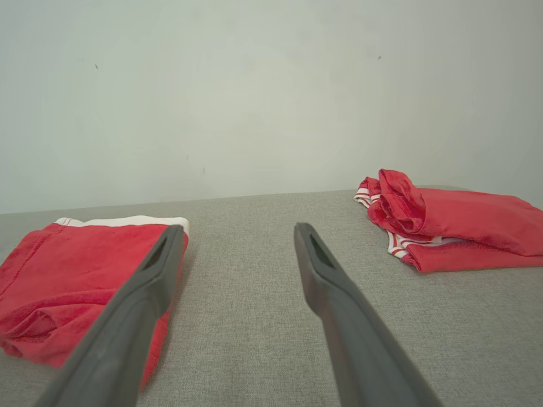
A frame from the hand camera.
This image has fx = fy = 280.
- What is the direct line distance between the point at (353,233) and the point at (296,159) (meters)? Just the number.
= 0.336
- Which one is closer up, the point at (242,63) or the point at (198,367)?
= point at (198,367)
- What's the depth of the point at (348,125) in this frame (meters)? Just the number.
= 0.627
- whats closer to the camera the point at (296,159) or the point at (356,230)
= point at (356,230)
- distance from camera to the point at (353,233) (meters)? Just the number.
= 0.348
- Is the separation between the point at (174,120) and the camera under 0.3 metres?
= No
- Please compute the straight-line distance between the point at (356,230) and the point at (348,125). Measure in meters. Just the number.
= 0.344
